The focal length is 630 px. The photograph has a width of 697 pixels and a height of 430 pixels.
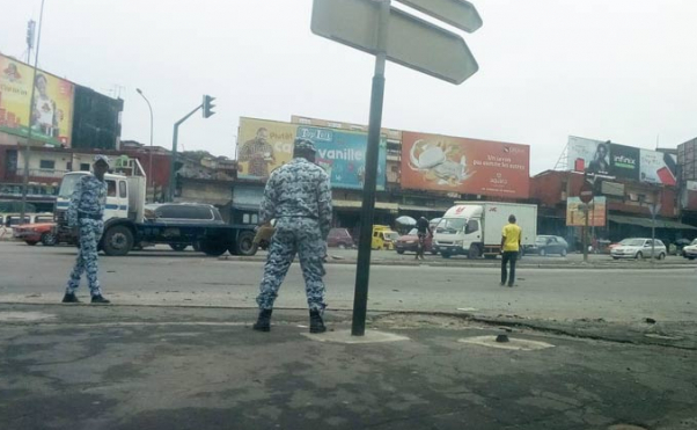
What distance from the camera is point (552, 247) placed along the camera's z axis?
1460 inches

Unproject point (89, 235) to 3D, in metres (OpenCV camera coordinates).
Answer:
(-2.81, 0.23, 6.82)

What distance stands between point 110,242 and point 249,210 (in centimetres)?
2638

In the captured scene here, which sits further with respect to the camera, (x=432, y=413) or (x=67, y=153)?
(x=67, y=153)

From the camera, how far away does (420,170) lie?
48.5m

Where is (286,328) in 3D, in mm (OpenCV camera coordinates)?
(-532, 974, 5422)

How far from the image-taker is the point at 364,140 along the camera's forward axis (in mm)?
46972

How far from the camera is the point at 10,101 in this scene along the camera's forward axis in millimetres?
31699

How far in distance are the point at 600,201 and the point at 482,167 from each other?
425 inches

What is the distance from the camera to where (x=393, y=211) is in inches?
1915

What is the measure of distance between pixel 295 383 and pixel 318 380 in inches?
6.2

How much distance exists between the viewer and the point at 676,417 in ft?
12.1

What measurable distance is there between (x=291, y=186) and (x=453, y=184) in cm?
4528

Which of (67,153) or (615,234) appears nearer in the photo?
(67,153)

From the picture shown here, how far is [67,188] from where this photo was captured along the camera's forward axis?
59.1ft

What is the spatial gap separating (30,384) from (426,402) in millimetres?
2128

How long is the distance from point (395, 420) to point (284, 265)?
2.16 m

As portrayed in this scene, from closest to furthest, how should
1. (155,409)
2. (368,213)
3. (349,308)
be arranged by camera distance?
(155,409) < (368,213) < (349,308)

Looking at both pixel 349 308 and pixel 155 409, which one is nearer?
pixel 155 409

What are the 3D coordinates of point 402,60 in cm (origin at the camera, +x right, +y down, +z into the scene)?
(46, -132, 546)

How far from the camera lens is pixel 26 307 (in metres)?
6.13

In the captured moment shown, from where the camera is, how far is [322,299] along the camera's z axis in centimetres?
521

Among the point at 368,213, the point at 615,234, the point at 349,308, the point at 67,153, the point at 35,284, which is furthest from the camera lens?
the point at 615,234
